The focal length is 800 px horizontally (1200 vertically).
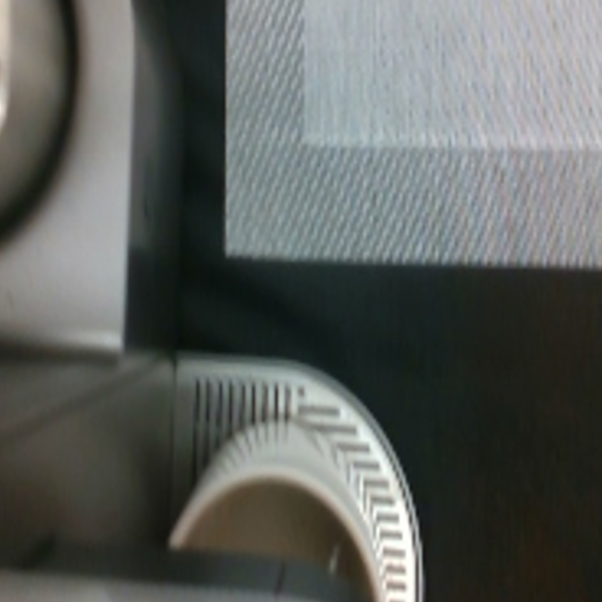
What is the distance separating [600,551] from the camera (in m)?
0.423

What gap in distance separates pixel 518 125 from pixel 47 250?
252 mm

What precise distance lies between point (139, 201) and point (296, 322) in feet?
0.437

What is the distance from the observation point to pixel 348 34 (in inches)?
16.78

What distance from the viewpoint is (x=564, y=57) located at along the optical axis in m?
0.425

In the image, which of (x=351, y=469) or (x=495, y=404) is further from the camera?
(x=495, y=404)

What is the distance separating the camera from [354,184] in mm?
425

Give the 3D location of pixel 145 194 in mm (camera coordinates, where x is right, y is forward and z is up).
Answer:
(-61, 319, 28)

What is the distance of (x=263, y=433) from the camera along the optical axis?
0.383 meters

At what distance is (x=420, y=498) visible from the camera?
42.2 cm

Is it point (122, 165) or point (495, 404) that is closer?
point (122, 165)

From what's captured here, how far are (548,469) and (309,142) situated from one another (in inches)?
6.73

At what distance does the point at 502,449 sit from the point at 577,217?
0.091 meters

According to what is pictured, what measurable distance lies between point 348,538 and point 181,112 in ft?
0.581

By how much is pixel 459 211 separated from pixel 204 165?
0.445 ft

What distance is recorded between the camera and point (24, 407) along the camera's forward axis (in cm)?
19.9

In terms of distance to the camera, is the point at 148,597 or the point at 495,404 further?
the point at 495,404

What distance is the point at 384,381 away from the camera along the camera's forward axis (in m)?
0.422

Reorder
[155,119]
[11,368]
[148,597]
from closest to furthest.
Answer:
[148,597] < [11,368] < [155,119]

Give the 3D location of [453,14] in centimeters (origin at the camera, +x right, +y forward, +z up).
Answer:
(8.1, 42.6, 10.1)

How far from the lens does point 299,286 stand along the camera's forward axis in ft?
1.385

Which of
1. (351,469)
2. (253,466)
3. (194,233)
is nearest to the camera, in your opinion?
(253,466)

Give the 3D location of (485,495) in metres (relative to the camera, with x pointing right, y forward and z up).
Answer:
(0.098, 0.423, -0.069)
